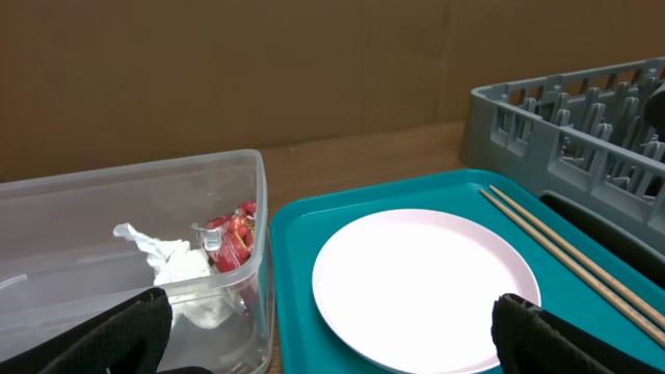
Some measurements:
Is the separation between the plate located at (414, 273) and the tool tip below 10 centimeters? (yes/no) no
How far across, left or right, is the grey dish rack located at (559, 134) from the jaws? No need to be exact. 23 centimeters to the right
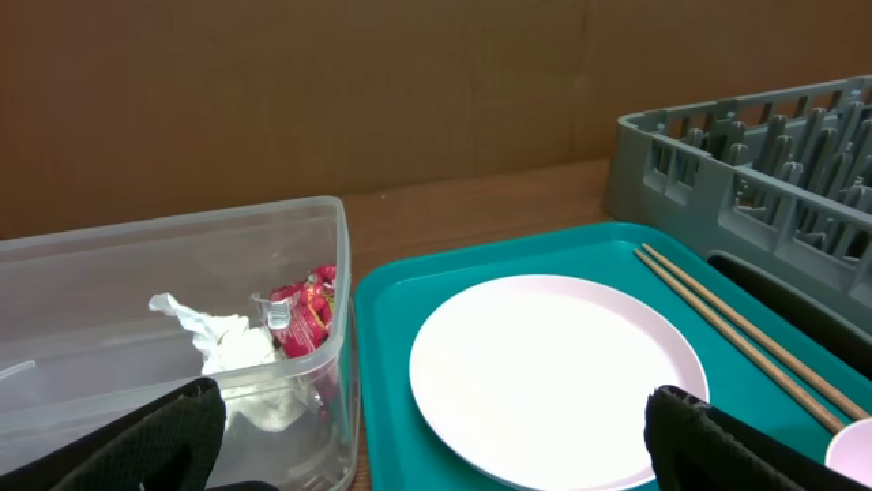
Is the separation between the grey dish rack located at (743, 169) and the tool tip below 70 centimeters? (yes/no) yes
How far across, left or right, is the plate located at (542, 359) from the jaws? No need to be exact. 7 centimeters to the right
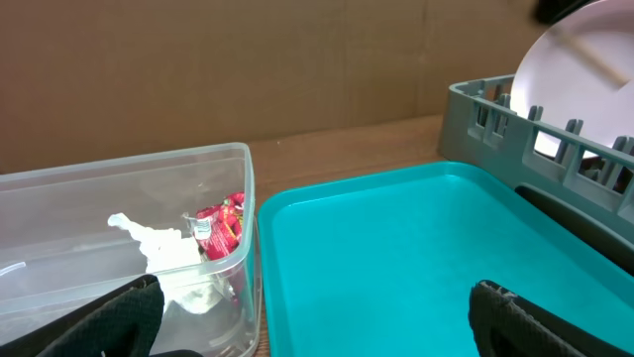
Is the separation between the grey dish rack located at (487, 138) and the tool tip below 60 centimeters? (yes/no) yes
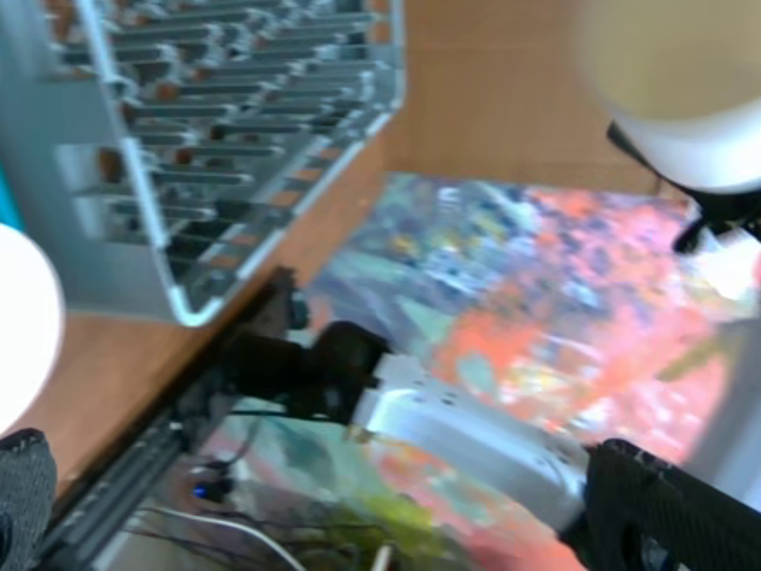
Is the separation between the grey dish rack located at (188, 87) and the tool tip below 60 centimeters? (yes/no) yes
